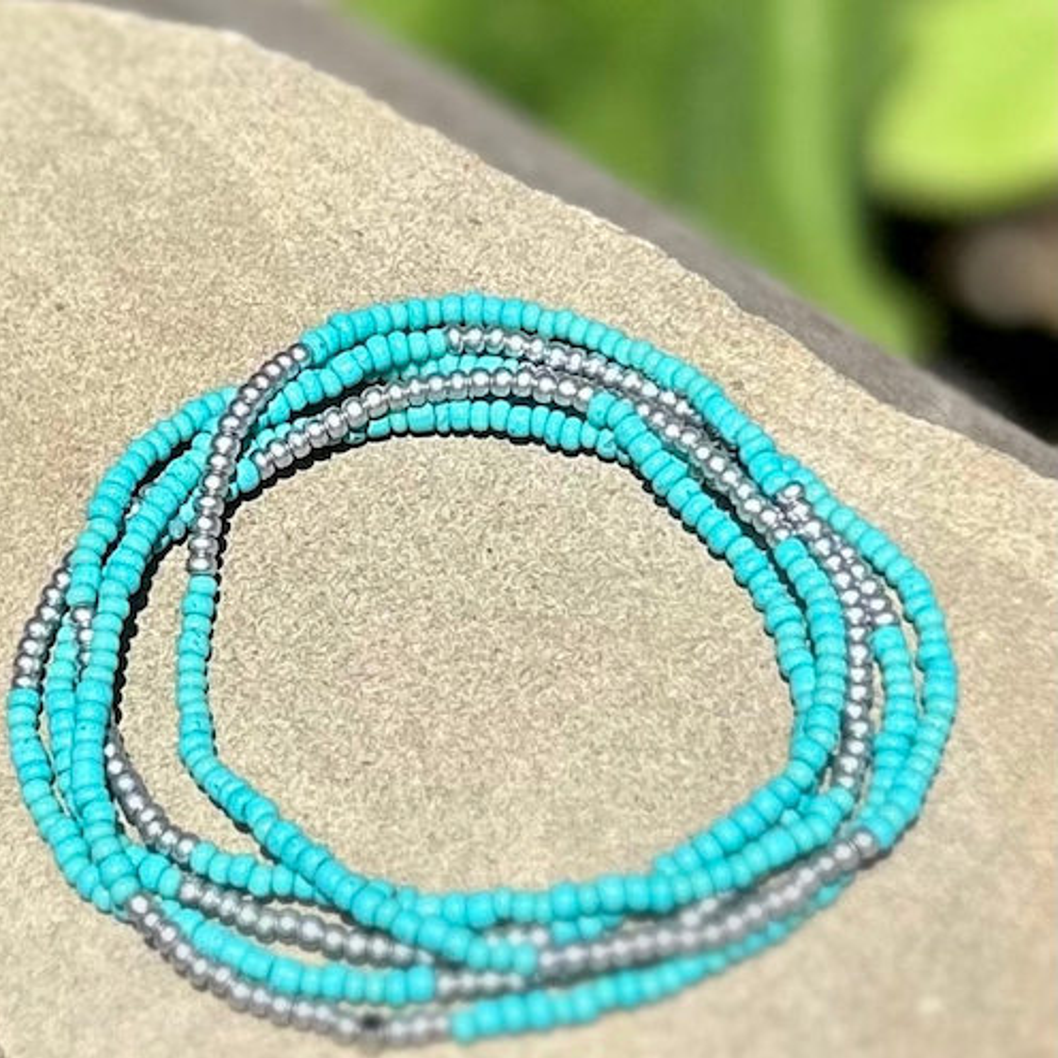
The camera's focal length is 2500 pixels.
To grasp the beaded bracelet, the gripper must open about 8.0 centimeters.
